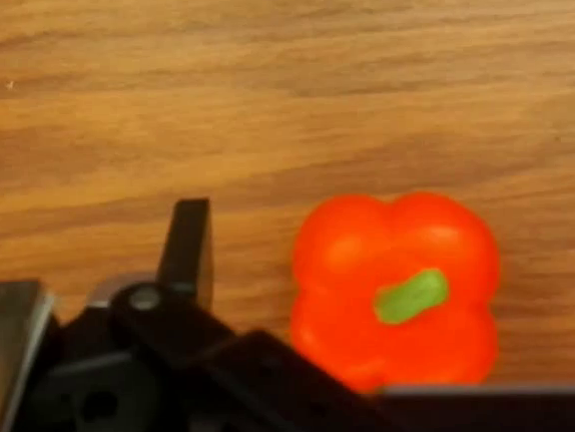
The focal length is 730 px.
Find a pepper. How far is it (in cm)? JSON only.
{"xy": [396, 276], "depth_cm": 17.7}
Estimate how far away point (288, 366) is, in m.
0.09
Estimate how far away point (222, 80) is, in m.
0.22
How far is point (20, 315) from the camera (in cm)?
10.7
